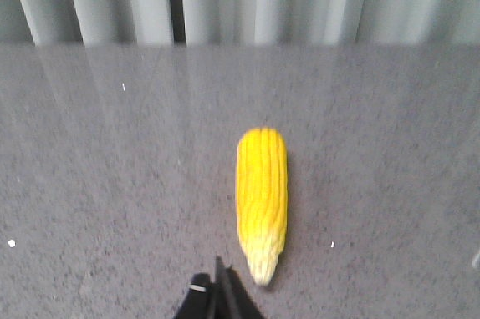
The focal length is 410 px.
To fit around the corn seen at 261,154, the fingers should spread 1.7 in.
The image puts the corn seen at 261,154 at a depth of 15.9 in.
